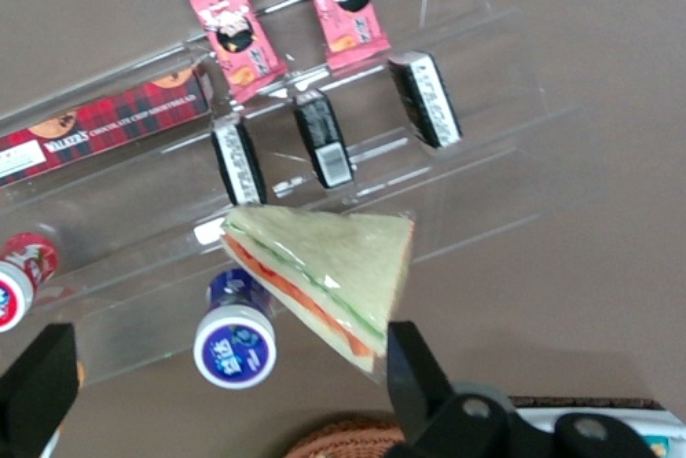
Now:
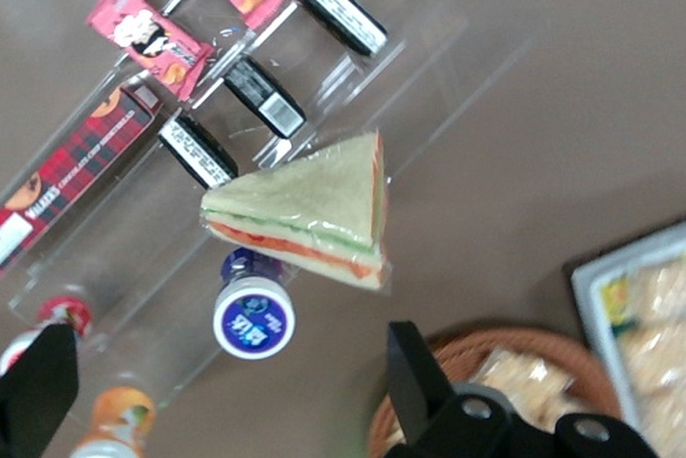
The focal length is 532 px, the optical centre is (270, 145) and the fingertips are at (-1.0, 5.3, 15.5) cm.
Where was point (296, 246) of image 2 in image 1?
[303, 296]
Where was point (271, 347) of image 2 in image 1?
[240, 381]
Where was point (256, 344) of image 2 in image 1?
[227, 373]
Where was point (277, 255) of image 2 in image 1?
[278, 294]
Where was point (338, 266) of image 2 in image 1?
[338, 333]
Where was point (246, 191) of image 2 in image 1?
[279, 225]
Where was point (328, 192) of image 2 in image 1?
[357, 260]
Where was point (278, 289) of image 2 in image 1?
[270, 329]
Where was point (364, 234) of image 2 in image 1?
[379, 318]
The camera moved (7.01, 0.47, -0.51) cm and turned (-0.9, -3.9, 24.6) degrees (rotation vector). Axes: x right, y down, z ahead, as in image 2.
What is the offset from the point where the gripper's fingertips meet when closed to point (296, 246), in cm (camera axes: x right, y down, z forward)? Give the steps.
Match in image 1: (303, 296)
Lens distortion: small
With the camera's turn undone = (303, 296) rotated by (0.9, 3.9, -24.6) degrees = (397, 254)
Disparity in x = 397 - 296 = 101 px
Pixels from centre = 397 - 270 = 127 px
Depth = (focal length * move right - pixels from centre * move ahead) / disparity = (532 * 7.01 - 127 * (-0.51)) / 101 = (3729.32 - (-64.77)) / 101 = 3794.09 / 101 = 37.6 cm
Right of the camera = (x - centre x) * depth / focal length = (296 - 270) * 37.6 / 532 = 1.8 cm
Down from the camera = (y - centre y) * depth / focal length = (246 - 145) * 37.6 / 532 = 7.1 cm
From the fingertips = (right, down, depth) - fingertips = (1.8, 7.1, 37.6) - (-1.0, 5.3, 15.5) = (2.8, 1.8, 22.1) cm
Between the fingers? no
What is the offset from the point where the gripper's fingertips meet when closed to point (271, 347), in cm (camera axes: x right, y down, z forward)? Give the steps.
Match in image 1: (240, 381)
Lens distortion: small
With the camera's turn undone = (240, 381) rotated by (0.9, 3.9, -24.6) degrees = (374, 356)
Disparity in x = 374 - 271 = 103 px
Pixels from centre = 374 - 270 = 104 px
Depth = (focal length * move right - pixels from centre * move ahead) / disparity = (532 * 7.01 - 104 * (-0.51)) / 103 = (3729.32 - (-53.04)) / 103 = 3782.36 / 103 = 36.7 cm
Right of the camera = (x - centre x) * depth / focal length = (271 - 270) * 36.7 / 532 = 0.1 cm
Down from the camera = (y - centre y) * depth / focal length = (347 - 145) * 36.7 / 532 = 13.9 cm
From the fingertips = (right, down, depth) - fingertips = (0.1, 13.9, 36.7) - (-1.0, 5.3, 15.5) = (1.1, 8.6, 21.2) cm
Between the fingers? no
